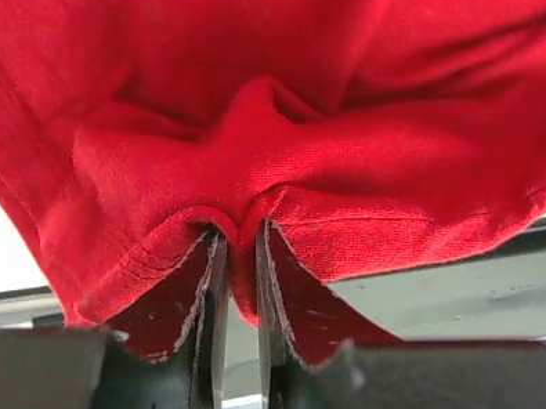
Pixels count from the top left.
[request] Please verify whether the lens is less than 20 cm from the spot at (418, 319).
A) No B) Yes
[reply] A)
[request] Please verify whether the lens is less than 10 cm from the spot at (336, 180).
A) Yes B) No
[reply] B)
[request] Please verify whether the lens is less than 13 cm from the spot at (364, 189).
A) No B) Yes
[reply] A)
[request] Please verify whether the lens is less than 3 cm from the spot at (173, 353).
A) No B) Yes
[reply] A)
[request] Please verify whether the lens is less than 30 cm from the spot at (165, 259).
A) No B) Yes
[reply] B)
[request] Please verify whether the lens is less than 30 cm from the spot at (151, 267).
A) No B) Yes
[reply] B)
